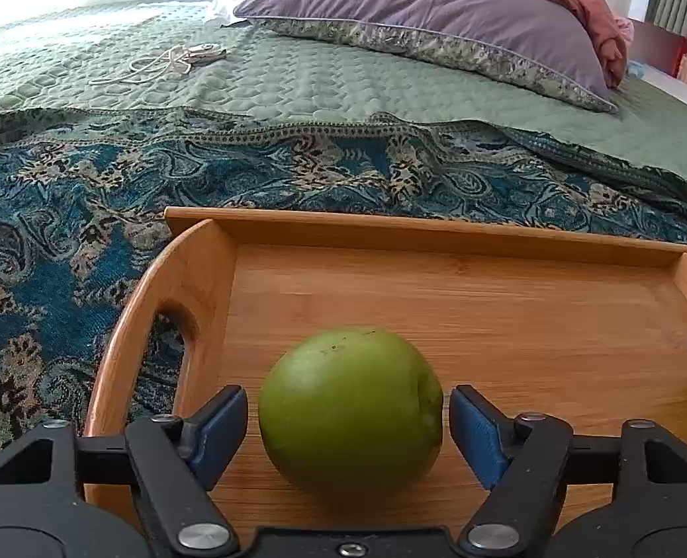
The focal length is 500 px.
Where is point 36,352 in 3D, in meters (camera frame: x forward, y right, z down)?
(0.199, -0.145, 0.035)

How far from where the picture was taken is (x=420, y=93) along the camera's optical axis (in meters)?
0.629

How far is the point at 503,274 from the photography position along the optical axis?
0.932ft

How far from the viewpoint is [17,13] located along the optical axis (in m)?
1.197

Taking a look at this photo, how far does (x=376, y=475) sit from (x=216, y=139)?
13.49 inches

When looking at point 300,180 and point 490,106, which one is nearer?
point 300,180

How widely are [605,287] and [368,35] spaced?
0.671 metres

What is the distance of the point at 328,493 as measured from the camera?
128 mm

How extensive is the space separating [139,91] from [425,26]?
0.487 metres

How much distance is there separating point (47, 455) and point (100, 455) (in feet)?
0.038

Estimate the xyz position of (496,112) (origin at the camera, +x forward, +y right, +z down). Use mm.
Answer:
(597, 199, -217)

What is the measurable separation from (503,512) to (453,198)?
32.8 cm

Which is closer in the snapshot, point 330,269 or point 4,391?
point 4,391

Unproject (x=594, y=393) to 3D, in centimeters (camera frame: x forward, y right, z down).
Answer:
(21.5, 12.2, 5.7)

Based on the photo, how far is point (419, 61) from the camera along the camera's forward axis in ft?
2.621

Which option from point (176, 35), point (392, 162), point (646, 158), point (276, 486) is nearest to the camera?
point (276, 486)

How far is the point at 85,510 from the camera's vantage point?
6.1 centimetres

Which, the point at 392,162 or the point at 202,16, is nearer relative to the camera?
the point at 392,162

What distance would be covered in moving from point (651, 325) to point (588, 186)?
0.672 feet

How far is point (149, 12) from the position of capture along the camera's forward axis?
42.09 inches

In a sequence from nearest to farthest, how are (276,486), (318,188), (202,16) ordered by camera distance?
(276,486), (318,188), (202,16)

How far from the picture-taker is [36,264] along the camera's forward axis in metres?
0.246

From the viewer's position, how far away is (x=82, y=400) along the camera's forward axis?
7.16 inches
